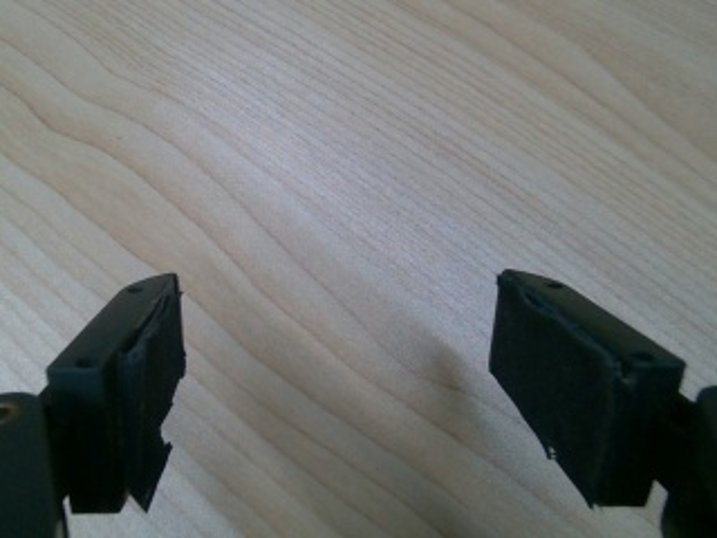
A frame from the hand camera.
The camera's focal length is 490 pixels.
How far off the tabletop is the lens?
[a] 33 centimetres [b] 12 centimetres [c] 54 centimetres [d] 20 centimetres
[b]
